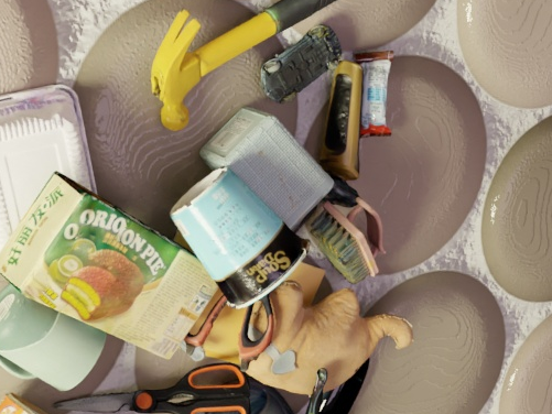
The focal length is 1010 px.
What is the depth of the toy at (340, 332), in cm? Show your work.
Opposite edges: (247, 369), (412, 329)
Actual size parallel to the image plane ≈ 20.4 cm
Apparent size = √((412 − 247)² + (369 − 329)²) = 170 px
Depth = focal length × actual size ÷ apparent size = 1010 × 20.4 ÷ 170 = 121.2 cm
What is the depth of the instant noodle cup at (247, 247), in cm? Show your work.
Opposite edges: (189, 190), (283, 284)
Actual size parallel to the image plane ≈ 13.7 cm
Apparent size = √((283 − 189)² + (284 − 190)²) = 133 px
Depth = focal length × actual size ÷ apparent size = 1010 × 13.7 ÷ 133 = 104.0 cm
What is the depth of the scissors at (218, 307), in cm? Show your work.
Opposite edges: (176, 240), (322, 282)
Actual size parallel to the image plane ≈ 17.1 cm
Apparent size = √((322 − 176)² + (282 − 240)²) = 152 px
Depth = focal length × actual size ÷ apparent size = 1010 × 17.1 ÷ 152 = 113.6 cm
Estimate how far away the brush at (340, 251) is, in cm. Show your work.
Opposite edges: (357, 199), (356, 283)
Actual size parallel to the image plane ≈ 9.9 cm
Apparent size = √((357 − 356)² + (283 − 199)²) = 84 px
Depth = focal length × actual size ÷ apparent size = 1010 × 9.9 ÷ 84 = 119.0 cm
